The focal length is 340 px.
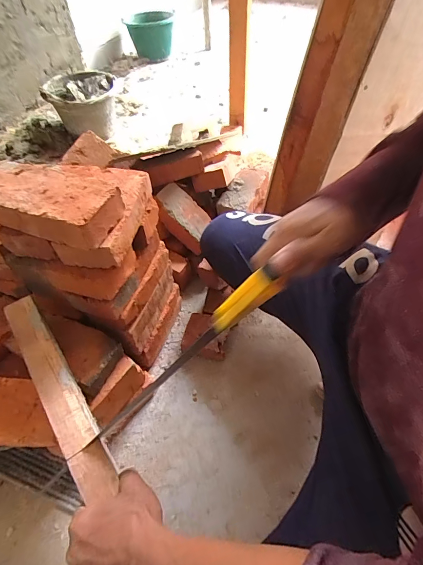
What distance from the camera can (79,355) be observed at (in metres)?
0.51

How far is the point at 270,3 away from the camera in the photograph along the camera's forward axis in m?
1.97

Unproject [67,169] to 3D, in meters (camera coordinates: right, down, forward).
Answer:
(-0.218, -0.176, 0.509)

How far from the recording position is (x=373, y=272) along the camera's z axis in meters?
0.45

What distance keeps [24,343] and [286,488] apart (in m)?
0.46

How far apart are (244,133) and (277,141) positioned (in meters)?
0.28

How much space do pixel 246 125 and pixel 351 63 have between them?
2.527 ft

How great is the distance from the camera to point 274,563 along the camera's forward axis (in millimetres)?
248

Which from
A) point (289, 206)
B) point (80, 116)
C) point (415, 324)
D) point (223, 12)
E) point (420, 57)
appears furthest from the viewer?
point (223, 12)

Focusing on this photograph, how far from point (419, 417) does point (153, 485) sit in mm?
473

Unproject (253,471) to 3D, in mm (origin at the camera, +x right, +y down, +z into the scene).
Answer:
(70, 305, 580)

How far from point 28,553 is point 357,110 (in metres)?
0.82

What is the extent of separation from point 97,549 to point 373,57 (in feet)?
2.15

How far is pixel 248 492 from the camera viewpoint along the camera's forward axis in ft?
1.86

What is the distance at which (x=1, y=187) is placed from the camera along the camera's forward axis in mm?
412

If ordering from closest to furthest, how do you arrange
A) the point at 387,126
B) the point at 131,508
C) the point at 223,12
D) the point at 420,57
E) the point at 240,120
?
the point at 131,508, the point at 420,57, the point at 387,126, the point at 240,120, the point at 223,12

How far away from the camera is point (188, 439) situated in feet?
2.00

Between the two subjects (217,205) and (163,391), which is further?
(217,205)

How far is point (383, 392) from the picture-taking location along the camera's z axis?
0.28 m

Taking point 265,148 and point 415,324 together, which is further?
point 265,148

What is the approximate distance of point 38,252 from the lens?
1.461 feet

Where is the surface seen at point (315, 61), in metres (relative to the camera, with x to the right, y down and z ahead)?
(0.169, -0.362, 0.515)
